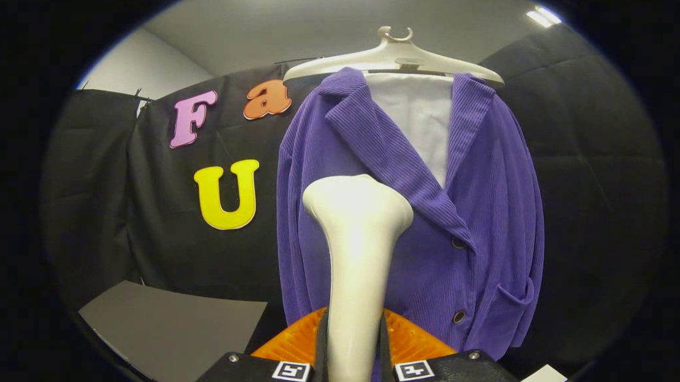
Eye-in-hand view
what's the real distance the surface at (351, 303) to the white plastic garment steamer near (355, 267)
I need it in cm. 2.4 centimetres
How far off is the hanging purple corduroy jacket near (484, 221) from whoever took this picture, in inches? 8.7 inches
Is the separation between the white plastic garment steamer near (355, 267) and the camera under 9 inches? yes
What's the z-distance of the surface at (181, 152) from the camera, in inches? 31.8 inches
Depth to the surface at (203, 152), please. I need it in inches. 32.7 inches
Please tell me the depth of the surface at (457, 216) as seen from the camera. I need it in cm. 20.7 centimetres
